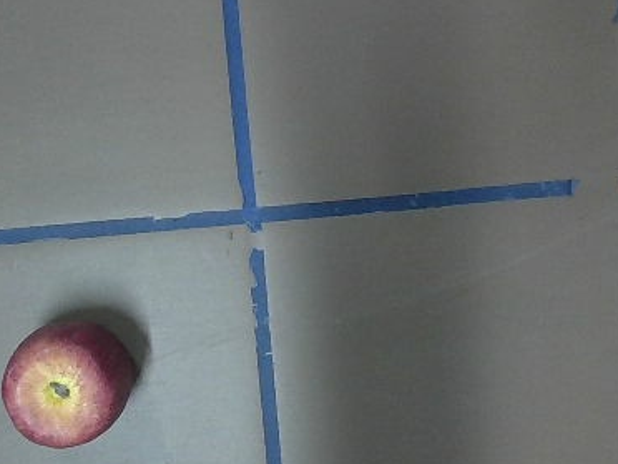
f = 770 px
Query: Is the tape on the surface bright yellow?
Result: No, the tape is blue.
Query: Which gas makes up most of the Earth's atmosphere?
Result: Nitrogen.
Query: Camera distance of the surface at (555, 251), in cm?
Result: 50.3
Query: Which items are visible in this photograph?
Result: An apple and blue tape on a grey surface.
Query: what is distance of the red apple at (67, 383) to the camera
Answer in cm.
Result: 43.9
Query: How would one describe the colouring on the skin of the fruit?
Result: The skin is mottled red with a yellowish patch around the stem.
